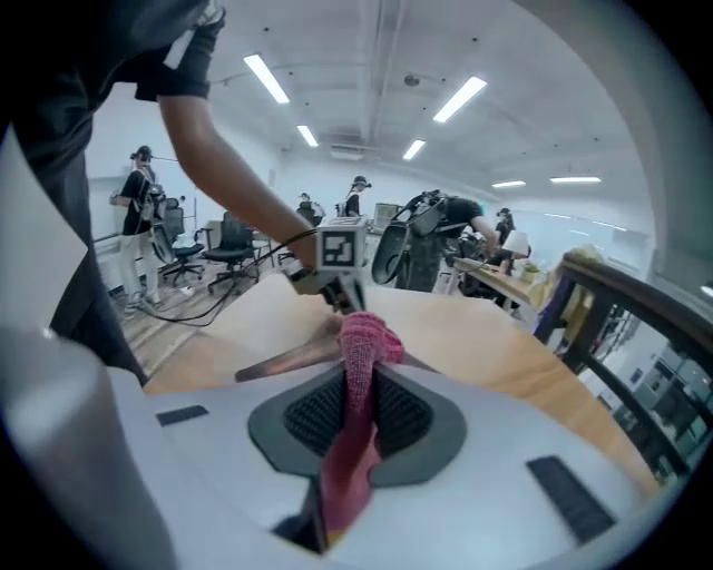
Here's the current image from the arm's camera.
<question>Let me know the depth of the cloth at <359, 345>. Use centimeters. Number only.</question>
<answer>10.1</answer>
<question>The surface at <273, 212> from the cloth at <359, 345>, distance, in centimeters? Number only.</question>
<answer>24.8</answer>
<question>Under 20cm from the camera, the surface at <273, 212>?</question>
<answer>no</answer>
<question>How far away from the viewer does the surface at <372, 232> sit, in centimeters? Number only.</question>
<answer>272.5</answer>
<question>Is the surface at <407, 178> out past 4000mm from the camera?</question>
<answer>yes</answer>
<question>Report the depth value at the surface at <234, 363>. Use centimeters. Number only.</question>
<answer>19.4</answer>
